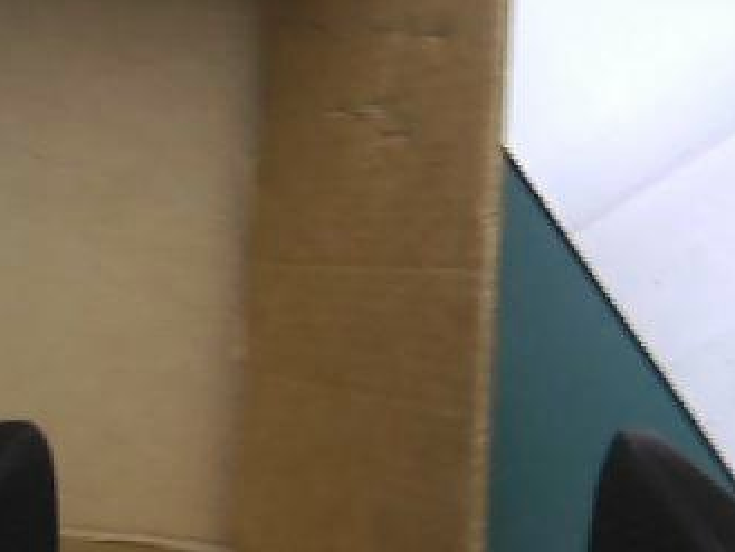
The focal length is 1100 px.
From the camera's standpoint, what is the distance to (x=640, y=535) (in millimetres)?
109

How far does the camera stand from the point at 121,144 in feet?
1.041

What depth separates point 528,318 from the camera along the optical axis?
34.3 centimetres

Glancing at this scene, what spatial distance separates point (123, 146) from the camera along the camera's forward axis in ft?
1.041

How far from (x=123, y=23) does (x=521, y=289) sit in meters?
0.145

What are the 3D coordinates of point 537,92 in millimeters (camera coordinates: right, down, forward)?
(67, -73, 437)

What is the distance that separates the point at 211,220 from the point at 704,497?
227mm

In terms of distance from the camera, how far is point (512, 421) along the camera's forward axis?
340 millimetres

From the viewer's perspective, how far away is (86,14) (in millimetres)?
321

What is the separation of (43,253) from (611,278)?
206 millimetres

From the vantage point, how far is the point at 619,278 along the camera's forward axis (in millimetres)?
409

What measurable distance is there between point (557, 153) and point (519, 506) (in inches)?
6.05

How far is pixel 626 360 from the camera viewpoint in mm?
342

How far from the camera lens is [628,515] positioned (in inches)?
4.38

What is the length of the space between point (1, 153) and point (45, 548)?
22.2cm

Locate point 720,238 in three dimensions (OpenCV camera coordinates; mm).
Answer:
(127, -14, 406)

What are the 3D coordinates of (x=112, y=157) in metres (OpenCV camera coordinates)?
(-0.074, -0.034, 0.317)
